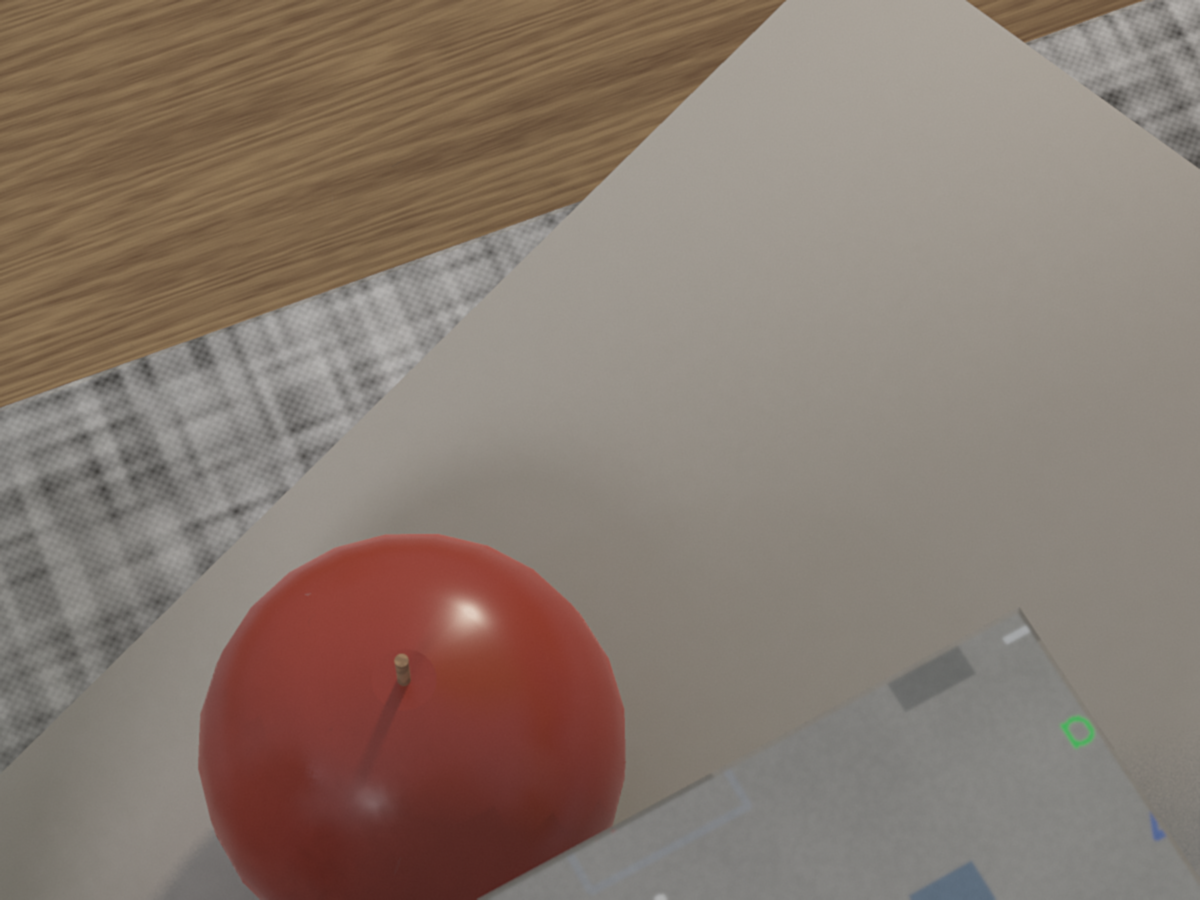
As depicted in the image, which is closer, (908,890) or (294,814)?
(908,890)

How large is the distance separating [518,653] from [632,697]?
0.256 feet

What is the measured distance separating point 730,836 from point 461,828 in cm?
22.8

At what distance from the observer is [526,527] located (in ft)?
2.09

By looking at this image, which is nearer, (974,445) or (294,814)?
(294,814)

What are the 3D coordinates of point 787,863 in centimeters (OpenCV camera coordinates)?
(2.0, 4.4, 31.3)

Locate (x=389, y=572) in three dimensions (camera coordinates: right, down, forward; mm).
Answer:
(-40, 23, 555)

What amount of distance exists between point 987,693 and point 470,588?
0.794 feet

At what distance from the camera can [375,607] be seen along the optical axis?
21.58 inches

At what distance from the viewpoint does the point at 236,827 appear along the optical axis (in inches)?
21.71

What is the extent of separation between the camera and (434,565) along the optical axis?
0.56m

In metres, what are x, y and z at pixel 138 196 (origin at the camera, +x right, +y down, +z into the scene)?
(-0.235, -0.129, 1.484)

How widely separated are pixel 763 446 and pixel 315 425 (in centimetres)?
9.9

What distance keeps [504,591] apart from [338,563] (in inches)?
1.30

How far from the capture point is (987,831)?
315mm

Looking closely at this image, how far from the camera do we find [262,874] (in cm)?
55.3

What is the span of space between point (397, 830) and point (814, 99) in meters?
0.23

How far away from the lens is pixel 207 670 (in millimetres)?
622

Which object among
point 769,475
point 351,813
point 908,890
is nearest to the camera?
point 908,890

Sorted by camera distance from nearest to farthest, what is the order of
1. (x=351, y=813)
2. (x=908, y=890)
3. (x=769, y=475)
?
(x=908, y=890) → (x=351, y=813) → (x=769, y=475)

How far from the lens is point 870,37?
690 millimetres

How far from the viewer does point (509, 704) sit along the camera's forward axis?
54.2 centimetres
